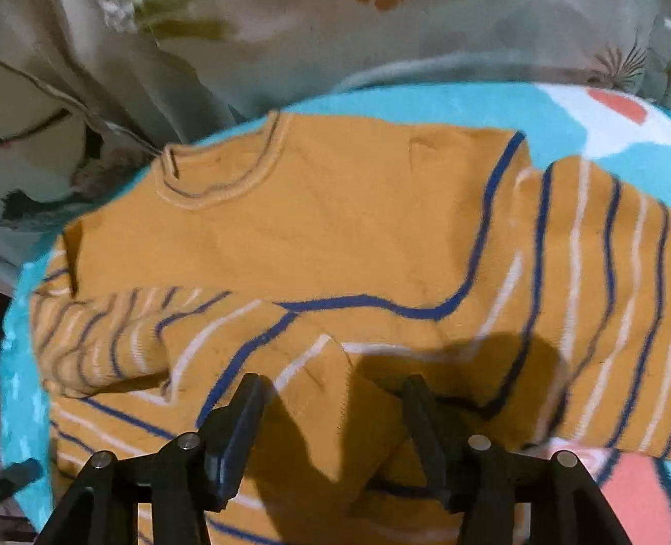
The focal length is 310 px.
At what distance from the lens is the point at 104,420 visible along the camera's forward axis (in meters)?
0.190

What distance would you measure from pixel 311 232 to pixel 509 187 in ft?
0.408

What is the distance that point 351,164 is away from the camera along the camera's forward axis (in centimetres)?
20.0

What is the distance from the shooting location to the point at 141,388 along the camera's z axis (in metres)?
0.186

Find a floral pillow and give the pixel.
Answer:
[286,9]

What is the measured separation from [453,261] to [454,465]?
113mm

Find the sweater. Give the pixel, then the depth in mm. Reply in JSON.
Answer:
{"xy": [337, 234], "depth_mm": 190}

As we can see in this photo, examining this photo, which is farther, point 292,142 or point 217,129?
point 217,129

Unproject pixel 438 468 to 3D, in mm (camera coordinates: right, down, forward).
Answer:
(27, 51, 67)

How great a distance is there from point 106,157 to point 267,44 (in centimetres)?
22.9

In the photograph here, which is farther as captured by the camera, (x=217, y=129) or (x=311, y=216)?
(x=217, y=129)

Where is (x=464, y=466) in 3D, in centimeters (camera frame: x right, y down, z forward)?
(3.4, 4.9, 6.4)

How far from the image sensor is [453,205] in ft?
0.555

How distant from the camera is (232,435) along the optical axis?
0.076 metres

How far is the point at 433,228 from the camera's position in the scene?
170 mm

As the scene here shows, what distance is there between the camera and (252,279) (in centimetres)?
19.5

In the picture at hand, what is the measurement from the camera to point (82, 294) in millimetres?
241

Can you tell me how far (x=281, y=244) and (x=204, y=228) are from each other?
73mm

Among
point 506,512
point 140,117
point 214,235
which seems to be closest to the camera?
point 506,512
